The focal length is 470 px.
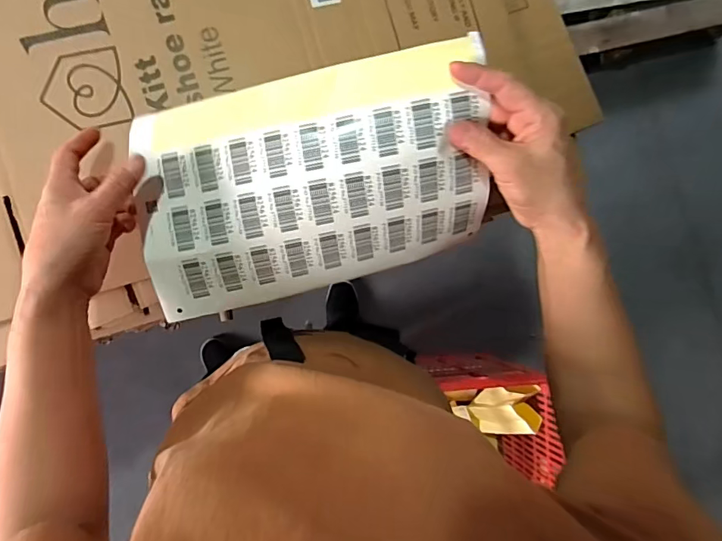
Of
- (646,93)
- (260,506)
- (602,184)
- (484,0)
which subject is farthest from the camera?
(602,184)

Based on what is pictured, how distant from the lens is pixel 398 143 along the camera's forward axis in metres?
0.377

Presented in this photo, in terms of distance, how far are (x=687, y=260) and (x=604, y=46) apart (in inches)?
27.64

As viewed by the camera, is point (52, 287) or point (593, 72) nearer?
point (52, 287)

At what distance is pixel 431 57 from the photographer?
380 mm

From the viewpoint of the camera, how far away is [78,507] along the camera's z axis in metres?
0.304

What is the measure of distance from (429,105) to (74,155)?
29.3 cm

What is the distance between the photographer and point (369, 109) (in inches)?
14.82

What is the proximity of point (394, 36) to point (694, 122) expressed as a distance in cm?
130.0

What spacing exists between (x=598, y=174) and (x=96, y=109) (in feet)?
5.223

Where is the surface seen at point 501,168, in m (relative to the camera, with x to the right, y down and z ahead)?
(0.106, -0.078, 0.372)

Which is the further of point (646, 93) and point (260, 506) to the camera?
point (646, 93)

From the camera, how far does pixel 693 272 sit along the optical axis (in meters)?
1.530

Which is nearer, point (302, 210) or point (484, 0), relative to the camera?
point (302, 210)

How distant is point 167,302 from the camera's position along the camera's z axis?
0.405 metres

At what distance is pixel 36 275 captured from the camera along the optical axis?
317mm

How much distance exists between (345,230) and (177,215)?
143mm

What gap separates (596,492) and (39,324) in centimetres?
38.1

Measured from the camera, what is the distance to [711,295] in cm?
149.3

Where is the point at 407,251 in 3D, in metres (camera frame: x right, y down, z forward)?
(0.041, -0.017, 0.433)

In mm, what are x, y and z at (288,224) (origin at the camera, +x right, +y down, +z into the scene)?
(-62, -38, 391)

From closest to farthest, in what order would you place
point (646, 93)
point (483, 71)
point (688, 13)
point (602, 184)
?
point (483, 71) < point (688, 13) < point (646, 93) < point (602, 184)

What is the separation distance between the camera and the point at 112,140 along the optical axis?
42.0 cm
